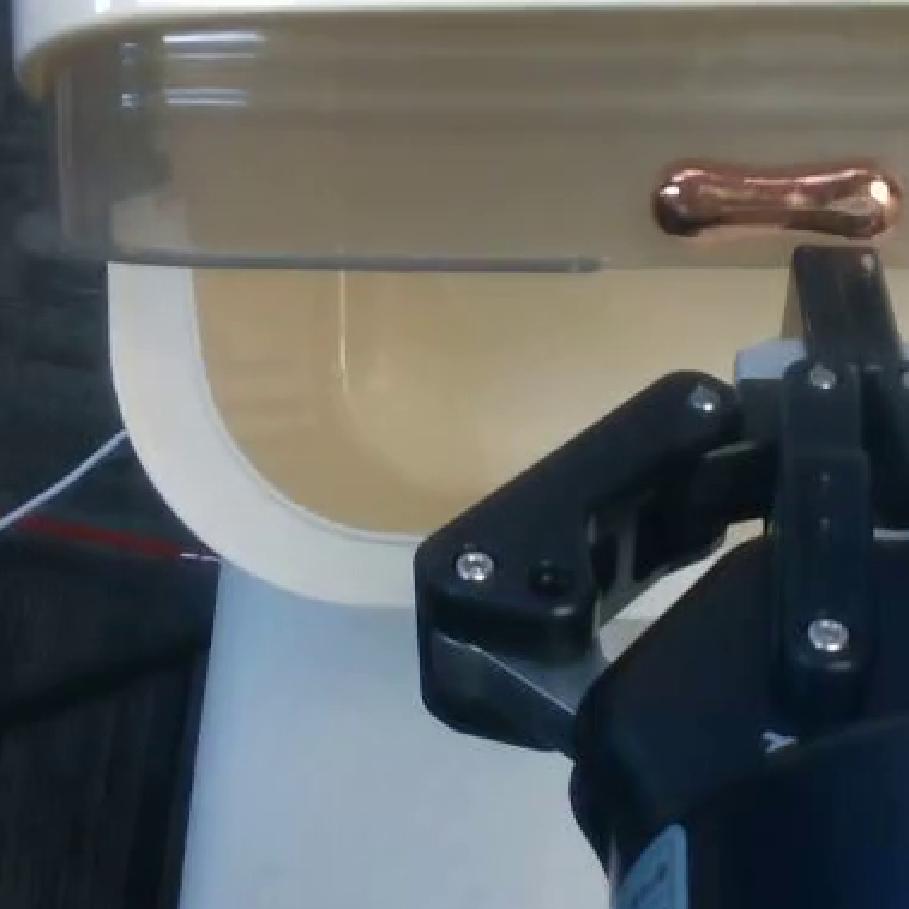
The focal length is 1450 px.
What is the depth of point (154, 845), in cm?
120.9
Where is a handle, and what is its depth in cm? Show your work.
Position in the image: (778, 200)
Edges: (775, 169), (775, 229)
Size in the image = 229 - 169 = 60 px
Actual size ≈ 1.0 cm
Depth = focal length * actual size / size in the image = 1450 * 1.0 / 60 = 24.2 cm
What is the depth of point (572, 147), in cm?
26.4
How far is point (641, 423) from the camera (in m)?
0.186
